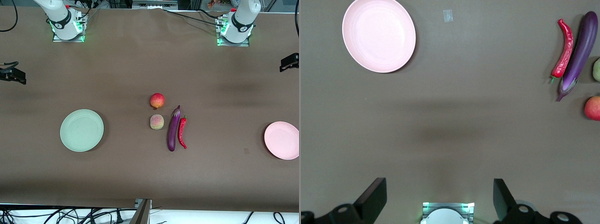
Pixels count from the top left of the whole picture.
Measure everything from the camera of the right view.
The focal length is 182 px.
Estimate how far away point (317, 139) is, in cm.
60.9
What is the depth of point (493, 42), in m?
0.521
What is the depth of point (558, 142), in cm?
61.5
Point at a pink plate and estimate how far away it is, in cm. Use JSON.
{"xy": [379, 36], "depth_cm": 50.9}
